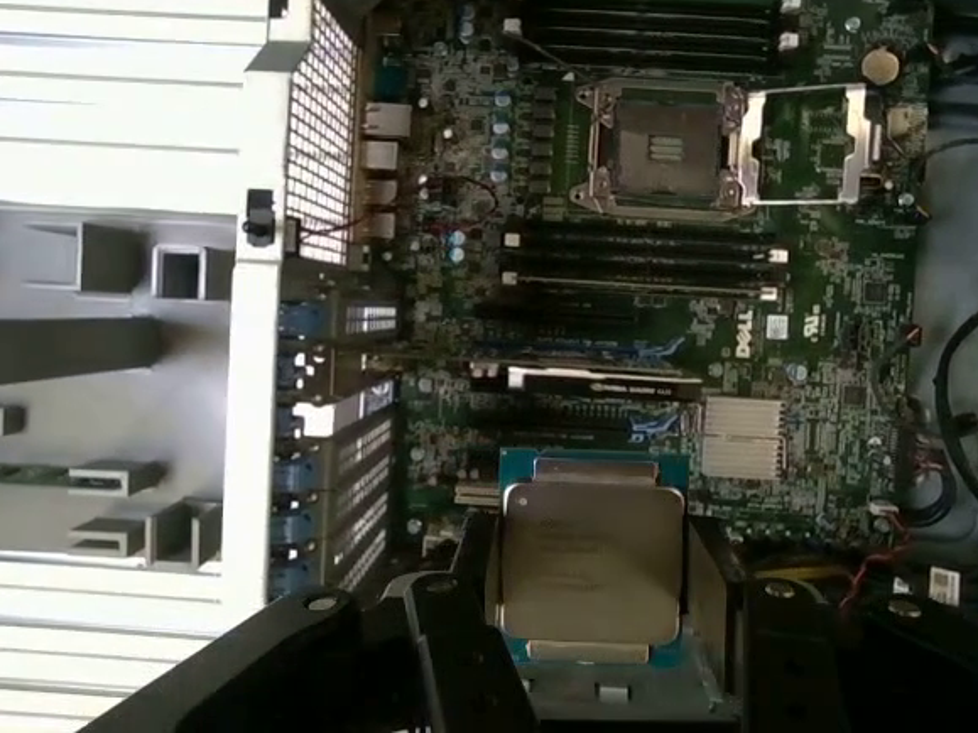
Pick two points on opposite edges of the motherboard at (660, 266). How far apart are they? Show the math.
Physical size ≈ 29.7 cm
Opposite edges: (381, 263), (912, 269)
Apparent size = √((912 - 381)² + (269 - 263)²) = 531 px
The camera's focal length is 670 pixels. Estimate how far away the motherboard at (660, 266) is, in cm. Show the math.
Depth = focal length · physical size / apparent size = 670 · 29.7 / 531 = 37.5 cm
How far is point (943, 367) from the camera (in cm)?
37.5
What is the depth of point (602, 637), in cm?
15.9
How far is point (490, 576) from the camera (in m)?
0.13
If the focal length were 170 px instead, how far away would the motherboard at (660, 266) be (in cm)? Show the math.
Depth = focal length · physical size / apparent size = 170 · 29.7 / 531 = 9.5 cm
